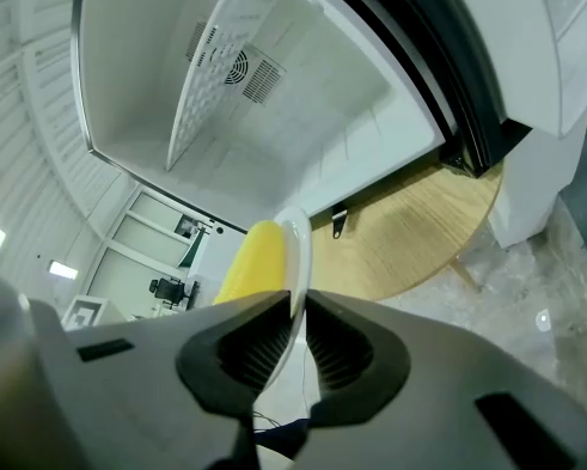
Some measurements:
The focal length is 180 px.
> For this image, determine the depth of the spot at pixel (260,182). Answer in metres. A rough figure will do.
0.44 m
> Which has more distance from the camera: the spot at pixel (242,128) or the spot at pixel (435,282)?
the spot at pixel (435,282)
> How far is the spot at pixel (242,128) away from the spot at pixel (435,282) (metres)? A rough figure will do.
0.95 m
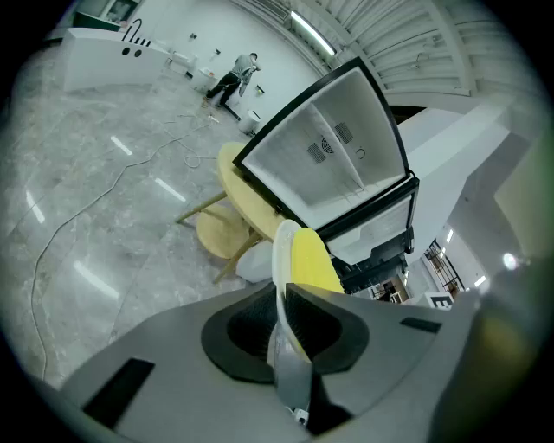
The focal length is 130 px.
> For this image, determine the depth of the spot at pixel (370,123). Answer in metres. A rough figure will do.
0.34 m
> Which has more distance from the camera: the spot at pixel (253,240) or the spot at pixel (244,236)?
the spot at pixel (244,236)
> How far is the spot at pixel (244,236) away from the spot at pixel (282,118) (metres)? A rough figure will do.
0.75 m
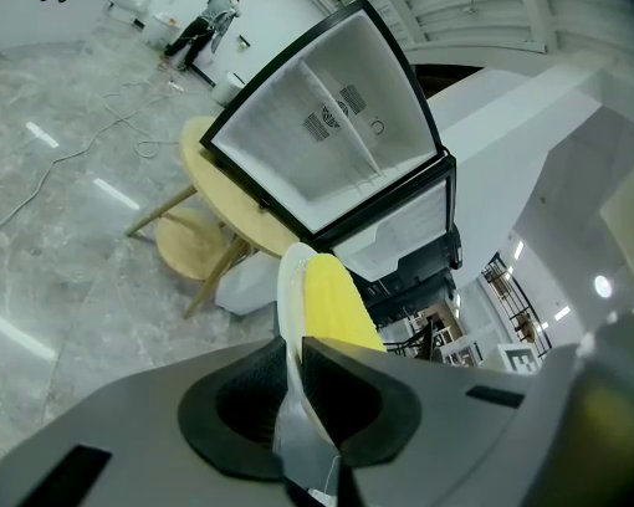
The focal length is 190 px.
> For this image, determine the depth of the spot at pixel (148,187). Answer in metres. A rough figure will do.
0.83 m
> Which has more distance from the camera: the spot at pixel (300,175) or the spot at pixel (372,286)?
the spot at pixel (372,286)
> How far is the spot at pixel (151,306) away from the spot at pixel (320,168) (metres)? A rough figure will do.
0.94 m
